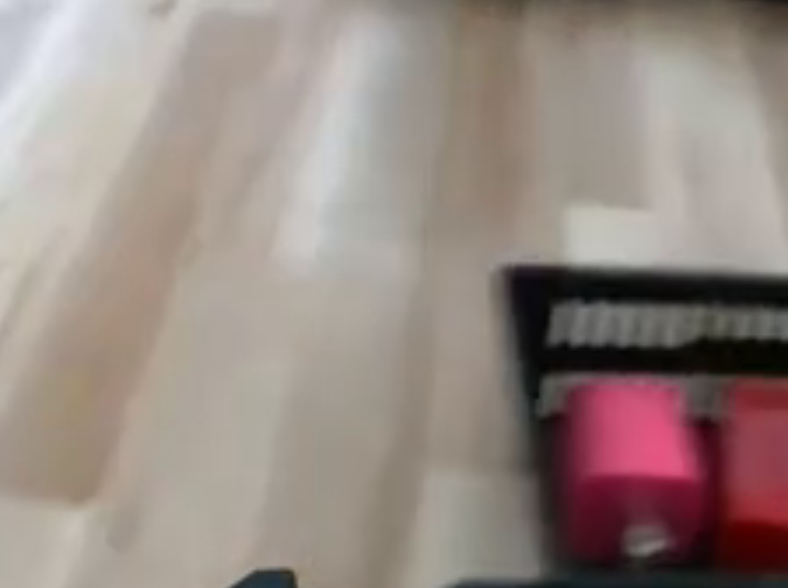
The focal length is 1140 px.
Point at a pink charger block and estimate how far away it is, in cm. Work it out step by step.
Pixel: (632, 463)
Endpoints: (562, 472), (705, 472)
Apparent size = 705 - 562 = 143 px
Actual size ≈ 3.8 cm
Depth = focal length · actual size / apparent size = 1140 · 3.8 / 143 = 30.3 cm
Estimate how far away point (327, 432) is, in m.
0.347
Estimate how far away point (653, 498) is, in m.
0.300
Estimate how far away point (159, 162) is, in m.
0.436
